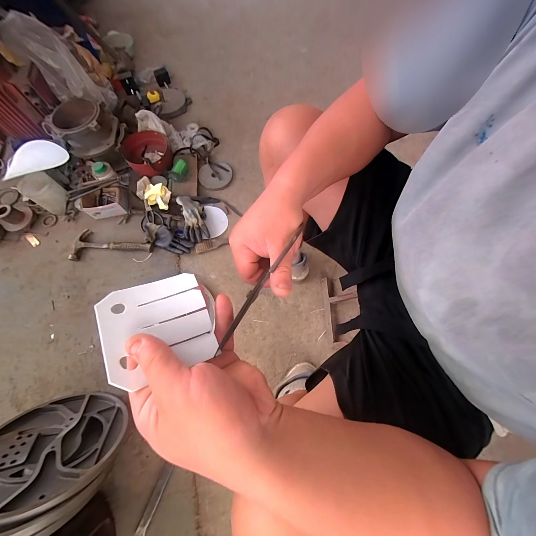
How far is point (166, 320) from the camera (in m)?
0.206
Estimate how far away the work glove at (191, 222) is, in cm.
96.7
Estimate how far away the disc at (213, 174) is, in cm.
108.4
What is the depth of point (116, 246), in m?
0.941
